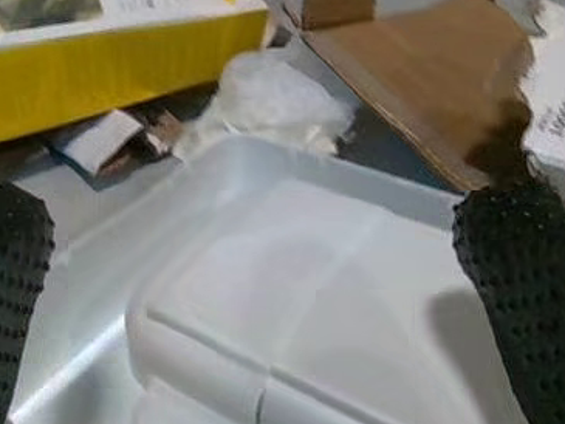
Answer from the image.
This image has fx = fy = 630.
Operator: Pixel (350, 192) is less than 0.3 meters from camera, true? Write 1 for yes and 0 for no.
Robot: 1
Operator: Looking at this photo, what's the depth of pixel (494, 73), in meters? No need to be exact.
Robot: 0.23
